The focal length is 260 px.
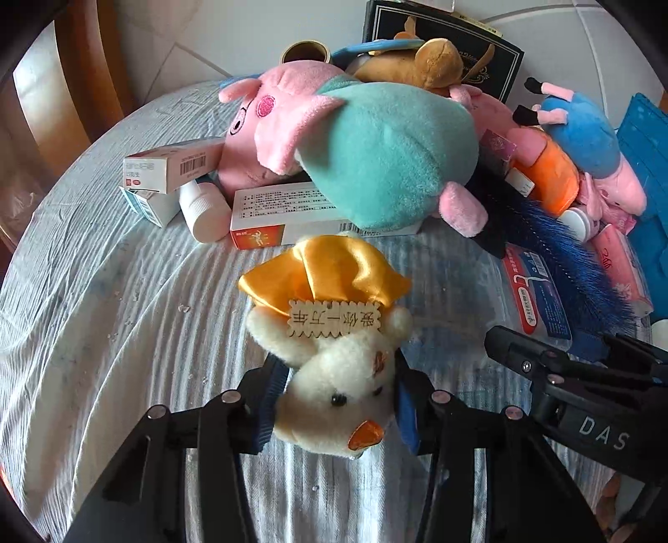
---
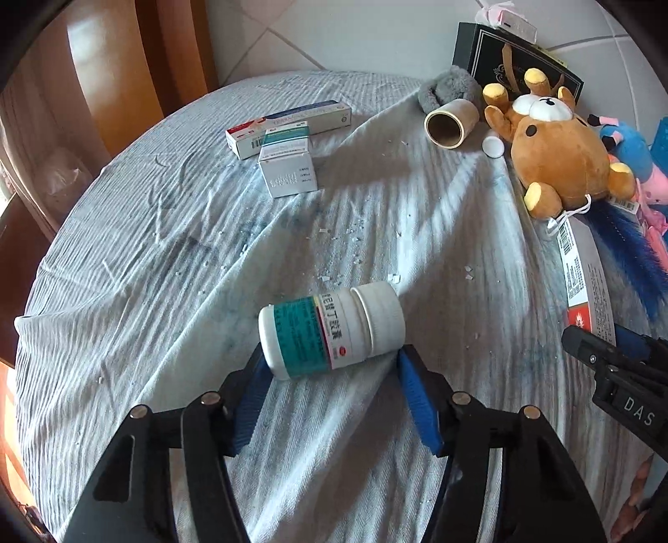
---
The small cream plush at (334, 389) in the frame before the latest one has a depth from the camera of 0.083m.
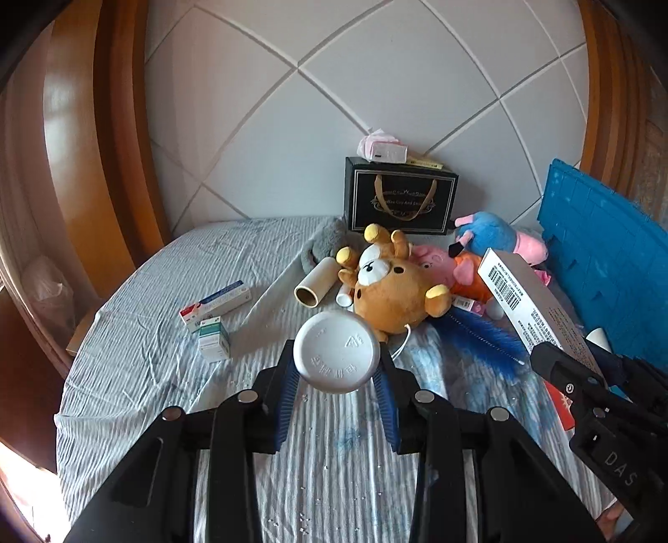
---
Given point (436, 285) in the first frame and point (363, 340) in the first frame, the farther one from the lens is point (436, 285) in the first frame.
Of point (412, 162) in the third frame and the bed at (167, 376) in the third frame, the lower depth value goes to the bed at (167, 376) in the third frame.
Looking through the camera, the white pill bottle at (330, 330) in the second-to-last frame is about 0.096m away.
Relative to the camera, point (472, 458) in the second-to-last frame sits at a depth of 0.048m.
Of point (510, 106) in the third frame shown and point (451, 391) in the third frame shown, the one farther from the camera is point (510, 106) in the third frame shown.
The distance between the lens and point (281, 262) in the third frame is 0.536m.
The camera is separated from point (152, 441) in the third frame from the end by 0.050m.
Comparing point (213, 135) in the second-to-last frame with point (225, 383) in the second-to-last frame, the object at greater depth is point (213, 135) in the second-to-last frame.
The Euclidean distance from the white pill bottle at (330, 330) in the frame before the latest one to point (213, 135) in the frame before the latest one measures 0.291m.
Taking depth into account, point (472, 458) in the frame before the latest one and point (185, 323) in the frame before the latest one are 0.147m apart.
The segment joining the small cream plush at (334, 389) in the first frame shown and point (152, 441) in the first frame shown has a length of 0.064m.
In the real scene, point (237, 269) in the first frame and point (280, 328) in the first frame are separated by 0.081m, point to point.
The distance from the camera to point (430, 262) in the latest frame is 0.403m.
